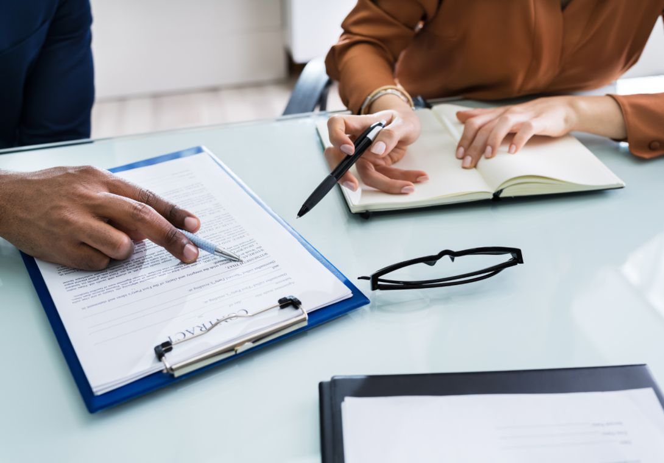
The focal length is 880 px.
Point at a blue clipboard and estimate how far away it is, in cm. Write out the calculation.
Location: (164, 377)
Endpoints: (61, 348), (324, 258)
Size in pixels = √((324 - 61)² + (348 - 258)²) = 278 px
True size ≈ 22.1 cm
Depth = focal length · true size / size in pixels = 880 · 22.1 / 278 = 70.0 cm
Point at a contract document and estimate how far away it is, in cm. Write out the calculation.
Location: (186, 290)
Endpoints: (69, 335), (289, 232)
Size in pixels = √((289 - 69)² + (335 - 232)²) = 243 px
True size ≈ 20.7 cm
Depth = focal length · true size / size in pixels = 880 · 20.7 / 243 = 75.0 cm
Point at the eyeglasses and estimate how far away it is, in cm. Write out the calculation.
Location: (445, 279)
Endpoints: (358, 278), (521, 256)
Size in pixels = √((521 - 358)² + (278 - 256)²) = 164 px
True size ≈ 14.2 cm
Depth = focal length · true size / size in pixels = 880 · 14.2 / 164 = 76.2 cm
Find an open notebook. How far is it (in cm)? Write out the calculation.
Location: (490, 173)
Endpoints: (352, 170), (607, 168)
Size in pixels = √((607 - 352)² + (170 - 168)²) = 255 px
True size ≈ 26.0 cm
Depth = focal length · true size / size in pixels = 880 · 26.0 / 255 = 89.7 cm
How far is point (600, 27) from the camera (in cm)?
107.7
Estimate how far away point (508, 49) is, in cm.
108.8
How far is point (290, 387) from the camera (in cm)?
67.3
